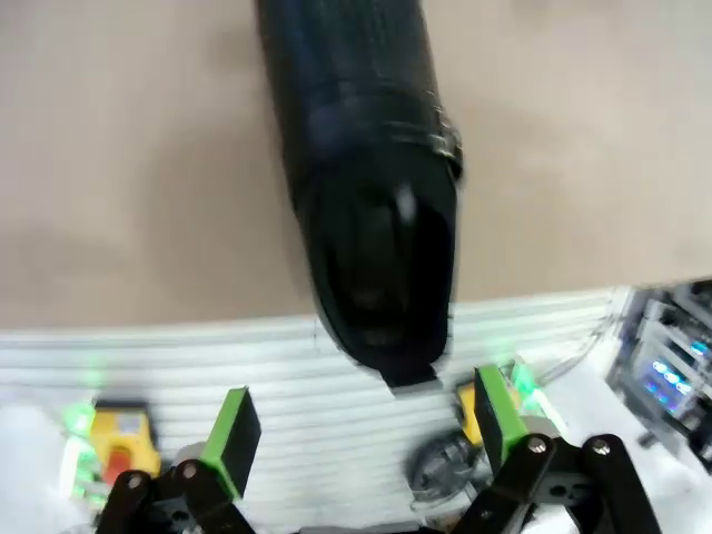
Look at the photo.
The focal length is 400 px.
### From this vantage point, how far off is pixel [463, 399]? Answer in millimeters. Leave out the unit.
529

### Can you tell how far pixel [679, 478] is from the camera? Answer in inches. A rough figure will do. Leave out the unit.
14

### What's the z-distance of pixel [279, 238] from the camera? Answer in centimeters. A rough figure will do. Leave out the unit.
24

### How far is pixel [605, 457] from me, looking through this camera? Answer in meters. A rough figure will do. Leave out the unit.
0.08

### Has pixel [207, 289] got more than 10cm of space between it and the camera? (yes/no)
Yes.

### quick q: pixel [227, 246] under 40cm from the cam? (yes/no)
Yes.

